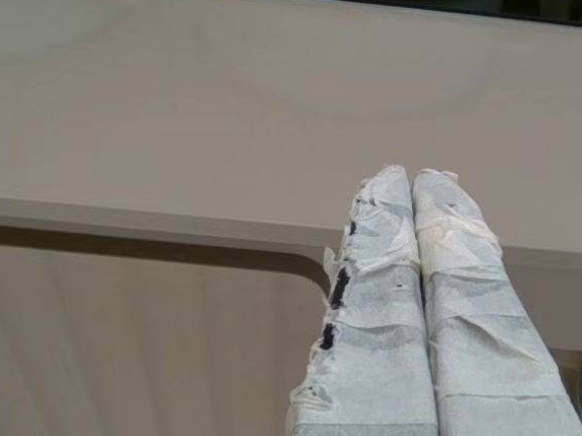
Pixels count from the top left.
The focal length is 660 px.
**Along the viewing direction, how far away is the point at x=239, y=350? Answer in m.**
0.424

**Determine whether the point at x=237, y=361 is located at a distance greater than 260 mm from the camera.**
Yes.

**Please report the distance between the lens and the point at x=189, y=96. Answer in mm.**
443

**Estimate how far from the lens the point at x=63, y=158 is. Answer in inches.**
15.6

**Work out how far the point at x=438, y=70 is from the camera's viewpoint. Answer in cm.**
47.8

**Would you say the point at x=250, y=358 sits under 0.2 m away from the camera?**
No.

